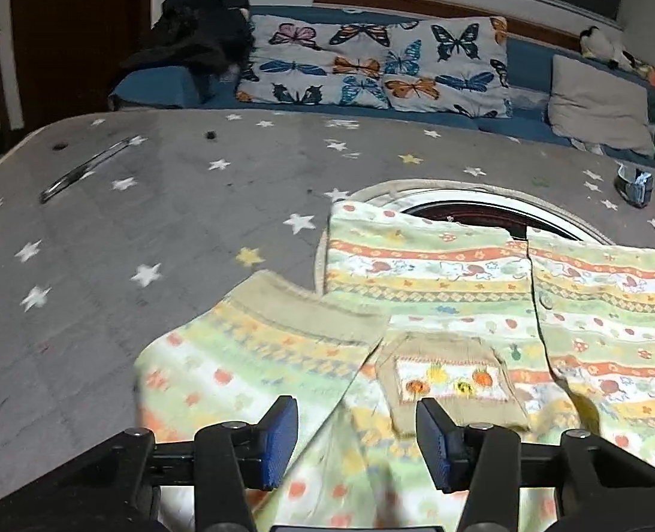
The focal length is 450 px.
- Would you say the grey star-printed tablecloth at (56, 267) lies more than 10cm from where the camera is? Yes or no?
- Yes
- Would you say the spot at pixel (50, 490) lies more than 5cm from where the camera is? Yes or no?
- Yes
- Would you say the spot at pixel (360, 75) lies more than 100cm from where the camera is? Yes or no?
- Yes
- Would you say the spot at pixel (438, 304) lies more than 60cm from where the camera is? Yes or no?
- No
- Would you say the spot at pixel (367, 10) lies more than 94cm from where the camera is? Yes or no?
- Yes
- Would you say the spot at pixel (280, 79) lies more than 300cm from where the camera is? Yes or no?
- No
